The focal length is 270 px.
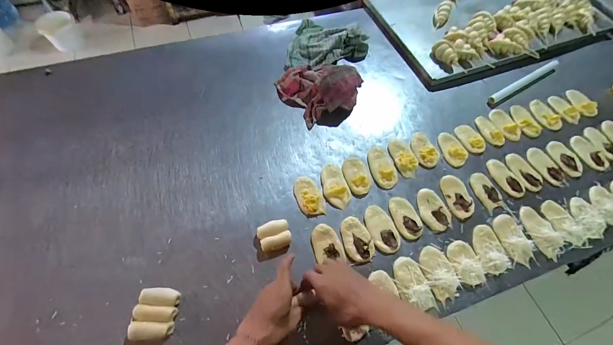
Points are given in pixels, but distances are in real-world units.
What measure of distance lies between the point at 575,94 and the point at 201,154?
1011 millimetres

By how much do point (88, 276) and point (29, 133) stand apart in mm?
381

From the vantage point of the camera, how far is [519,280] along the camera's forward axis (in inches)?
21.22

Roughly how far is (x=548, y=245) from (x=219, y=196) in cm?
67.9

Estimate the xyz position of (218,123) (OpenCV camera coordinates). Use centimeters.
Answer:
(-22.2, -12.2, 68.7)

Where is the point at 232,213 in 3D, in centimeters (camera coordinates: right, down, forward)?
(-15.6, 8.7, 57.2)

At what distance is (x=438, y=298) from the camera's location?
510mm

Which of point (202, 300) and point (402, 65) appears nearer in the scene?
point (202, 300)

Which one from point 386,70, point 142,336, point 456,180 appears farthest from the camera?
point 386,70

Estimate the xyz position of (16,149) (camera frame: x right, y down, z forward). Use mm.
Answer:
(-635, -49, 598)

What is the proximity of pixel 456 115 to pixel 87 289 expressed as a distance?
35.63 inches

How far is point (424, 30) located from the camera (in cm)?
87.3

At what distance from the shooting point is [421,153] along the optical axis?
0.644m

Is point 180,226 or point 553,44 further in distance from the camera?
point 553,44

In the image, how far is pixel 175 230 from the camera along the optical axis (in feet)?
1.810

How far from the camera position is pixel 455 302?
509 millimetres

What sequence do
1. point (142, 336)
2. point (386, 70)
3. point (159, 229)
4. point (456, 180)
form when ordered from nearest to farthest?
point (142, 336), point (159, 229), point (456, 180), point (386, 70)

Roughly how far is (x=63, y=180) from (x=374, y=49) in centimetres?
86.2

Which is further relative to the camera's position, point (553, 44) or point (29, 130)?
point (553, 44)

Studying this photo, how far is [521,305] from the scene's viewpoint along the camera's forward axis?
4.357 feet

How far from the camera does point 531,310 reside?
1308 millimetres

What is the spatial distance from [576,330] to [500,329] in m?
0.292

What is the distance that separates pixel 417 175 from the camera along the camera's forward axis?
63.0cm
